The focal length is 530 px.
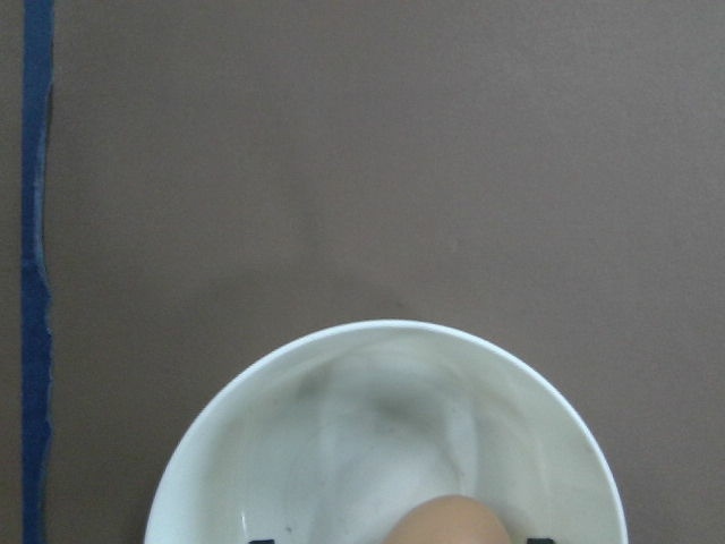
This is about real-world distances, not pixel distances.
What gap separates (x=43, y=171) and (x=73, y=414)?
0.08 metres

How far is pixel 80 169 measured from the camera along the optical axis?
17.8 centimetres

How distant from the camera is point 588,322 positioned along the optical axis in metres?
0.18

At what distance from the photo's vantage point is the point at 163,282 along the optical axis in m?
0.18

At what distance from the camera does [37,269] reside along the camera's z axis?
0.17m

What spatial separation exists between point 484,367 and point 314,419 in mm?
57

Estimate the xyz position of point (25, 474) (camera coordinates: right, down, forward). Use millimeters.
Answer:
(-110, 65, 171)

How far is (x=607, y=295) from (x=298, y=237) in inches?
4.32

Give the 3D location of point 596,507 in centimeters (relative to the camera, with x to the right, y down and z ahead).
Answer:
(6.6, 6.6, 14.9)

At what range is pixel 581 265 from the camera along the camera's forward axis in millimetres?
185

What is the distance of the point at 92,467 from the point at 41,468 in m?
0.02

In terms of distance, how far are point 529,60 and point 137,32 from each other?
0.14 meters

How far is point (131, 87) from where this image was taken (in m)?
0.18

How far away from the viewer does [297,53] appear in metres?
0.18

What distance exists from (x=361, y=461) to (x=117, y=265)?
4.11 inches

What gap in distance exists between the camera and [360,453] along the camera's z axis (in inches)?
6.80

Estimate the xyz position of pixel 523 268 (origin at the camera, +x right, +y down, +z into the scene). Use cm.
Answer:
(5.6, -0.2, 18.4)

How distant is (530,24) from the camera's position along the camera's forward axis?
0.19m
